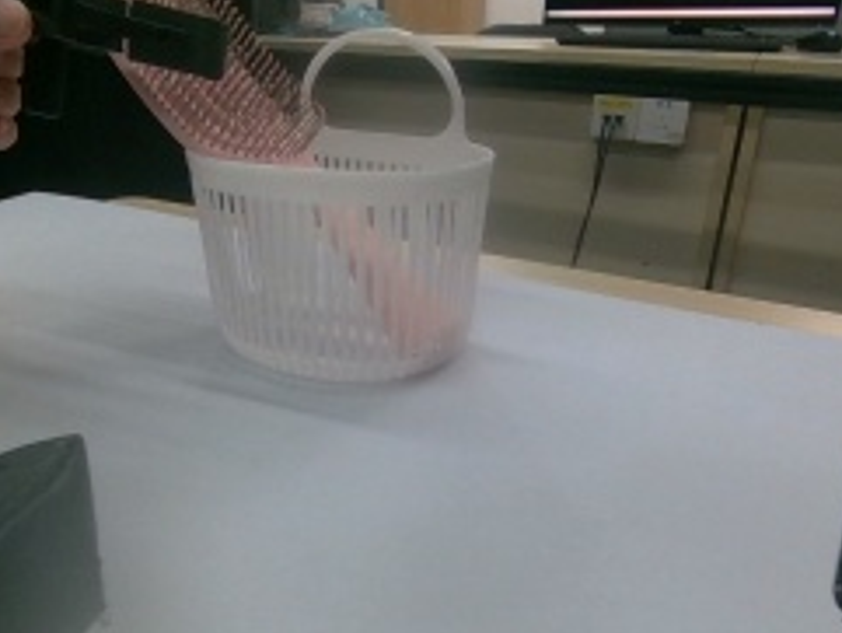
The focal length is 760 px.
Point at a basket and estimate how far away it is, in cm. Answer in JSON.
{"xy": [344, 236], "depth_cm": 29.9}
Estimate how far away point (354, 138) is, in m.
0.371
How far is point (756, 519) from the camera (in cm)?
25.2
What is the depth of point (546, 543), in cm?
24.2
